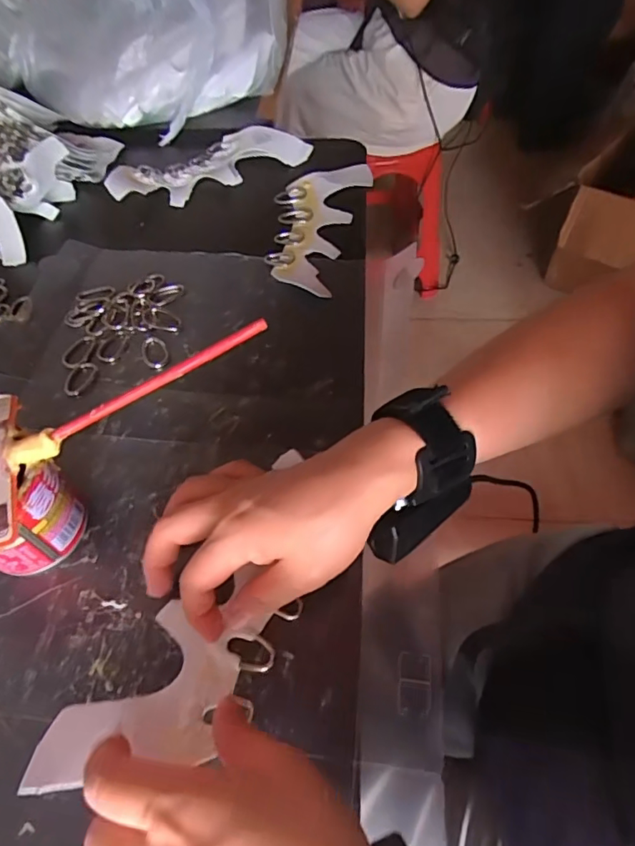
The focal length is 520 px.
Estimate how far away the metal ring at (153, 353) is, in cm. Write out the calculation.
Edge pixels: (155, 336), (155, 370)
True size ≈ 2.6 cm
Apparent size = 370 − 336 = 34 px
Depth = focal length × true size / apparent size = 520 × 2.6 / 34 = 39.8 cm
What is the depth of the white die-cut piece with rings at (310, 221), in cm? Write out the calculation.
Edge pixels: (364, 163), (315, 296)
True size ≈ 13.8 cm
Apparent size = √((364 − 315)² + (296 − 163)²) = 142 px
Depth = focal length × true size / apparent size = 520 × 13.8 / 142 = 50.5 cm
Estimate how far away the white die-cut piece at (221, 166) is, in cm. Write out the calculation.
Edge pixels: (113, 198), (305, 142)
True size ≈ 21.2 cm
Apparent size = √((305 − 113)² + (198 − 142)²) = 200 px
Depth = focal length × true size / apparent size = 520 × 21.2 / 200 = 55.1 cm
